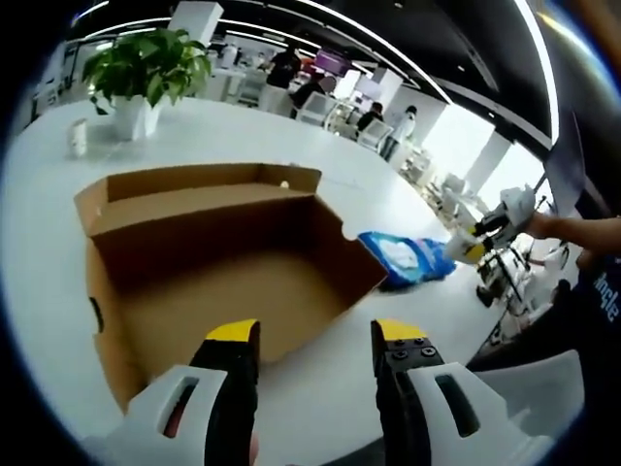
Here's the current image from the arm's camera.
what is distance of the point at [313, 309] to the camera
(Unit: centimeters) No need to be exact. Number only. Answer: 26
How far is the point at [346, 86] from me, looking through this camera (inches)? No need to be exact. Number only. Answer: 155
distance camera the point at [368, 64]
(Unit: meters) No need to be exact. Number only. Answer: 4.86
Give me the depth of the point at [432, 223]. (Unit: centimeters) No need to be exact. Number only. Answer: 72
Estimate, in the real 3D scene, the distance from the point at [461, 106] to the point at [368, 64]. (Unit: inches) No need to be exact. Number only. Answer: 127
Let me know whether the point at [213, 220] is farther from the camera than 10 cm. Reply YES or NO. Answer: YES
